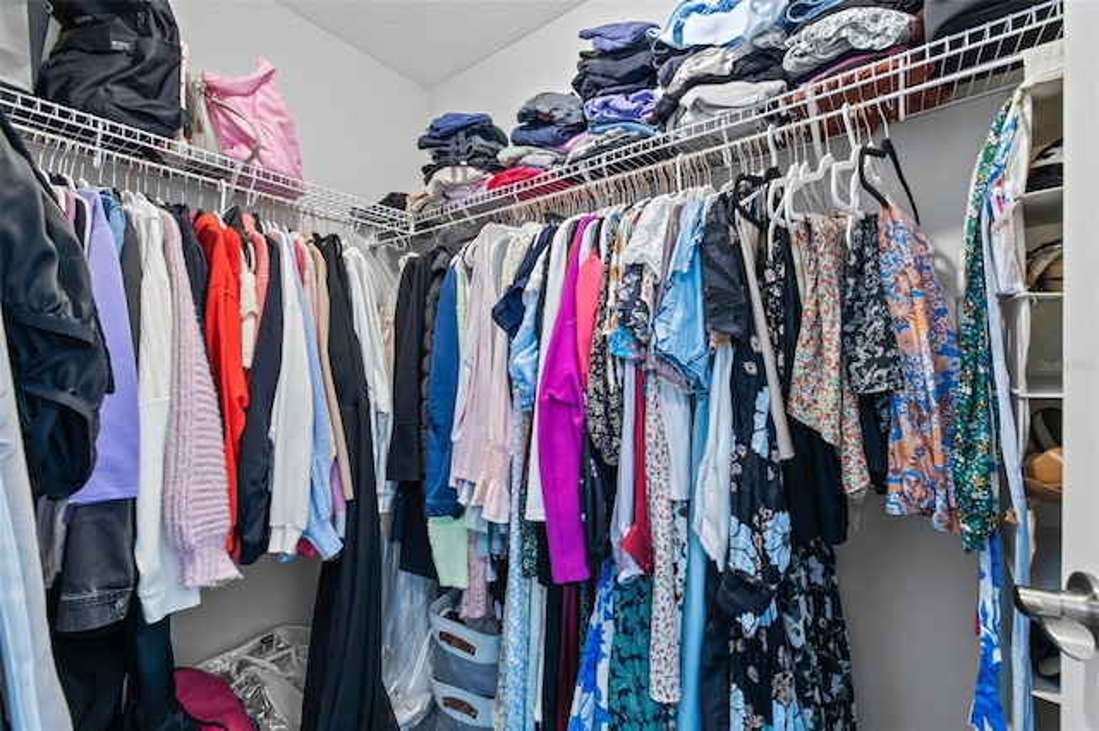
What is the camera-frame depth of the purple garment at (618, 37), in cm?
151.6
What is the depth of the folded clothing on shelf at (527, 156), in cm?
169.6
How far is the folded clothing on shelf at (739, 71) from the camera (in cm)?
123.0
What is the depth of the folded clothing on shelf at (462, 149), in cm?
180.9
